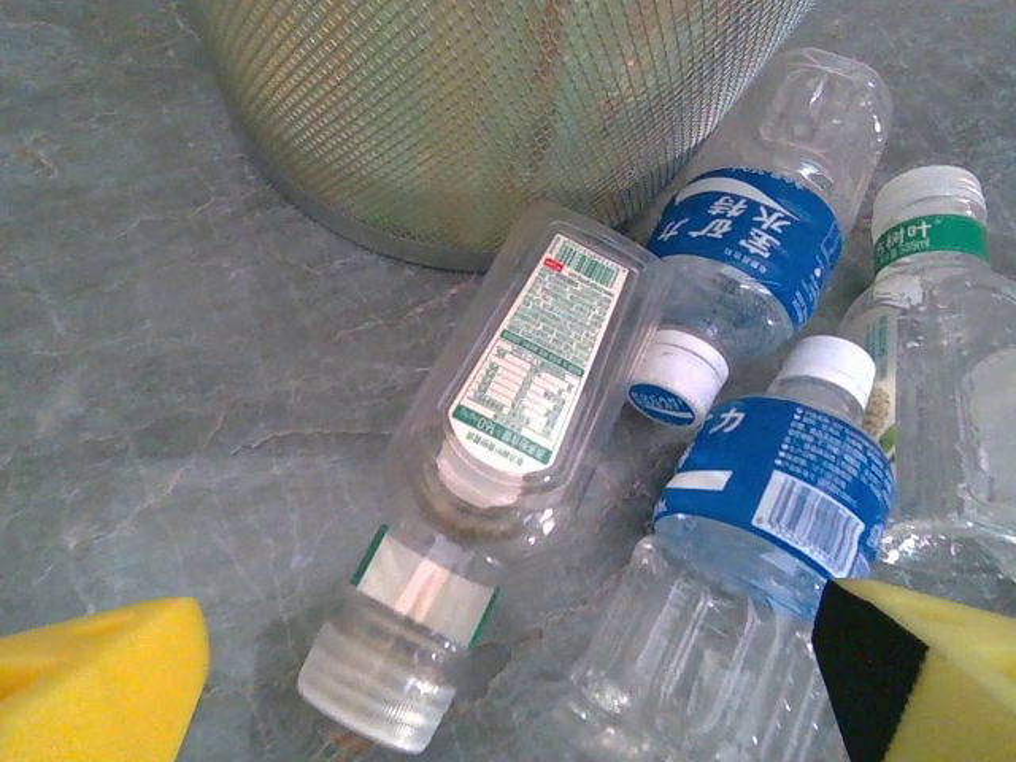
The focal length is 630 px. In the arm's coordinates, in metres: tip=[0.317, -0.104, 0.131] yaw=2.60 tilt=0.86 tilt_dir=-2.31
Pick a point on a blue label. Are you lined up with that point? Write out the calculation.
Blue label: pixel (753, 221)
Going straight down, the gripper lands at: (445, 623)
Gap right in the image ~ 0.097 m
Gap up in the image ~ 0.125 m
Image right, in the arm's axes = (cos(yaw), sin(yaw)) = (cos(2.60), sin(2.60)) = (-0.857, 0.516)
Image up, in the arm's axes = (-sin(yaw), cos(yaw)) = (-0.516, -0.857)
Move = gap right * image right + gap up * image up = 0.097 * (-0.857, 0.516) + 0.125 * (-0.516, -0.857) = (-0.148, -0.057) m
New position = tip + move = (0.317, -0.104) + (-0.148, -0.057) = (0.169, -0.161) m
Length of the move = sqrt((-0.148)**2 + (-0.057)**2) = 0.159 m
Lined up (within 0.02 m)? 0.159 >= 0.02, so no
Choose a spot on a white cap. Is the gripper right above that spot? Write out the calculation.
White cap: pixel (831, 357)
Going straight down, the gripper lands at: (445, 623)
Gap right in the image ~ 0.130 m
Gap up in the image ~ 0.084 m
Image right, in the arm's axes = (cos(yaw), sin(yaw)) = (cos(2.60), sin(2.60)) = (-0.857, 0.516)
Image up, in the arm's axes = (-sin(yaw), cos(yaw)) = (-0.516, -0.857)
Move = gap right * image right + gap up * image up = 0.130 * (-0.857, 0.516) + 0.084 * (-0.516, -0.857) = (-0.155, -0.005) m
New position = tip + move = (0.317, -0.104) + (-0.155, -0.005) = (0.162, -0.109) m
Length of the move = sqrt((-0.155)**2 + (-0.005)**2) = 0.155 m
Lined up (within 0.02 m)? 0.155 >= 0.02, so no
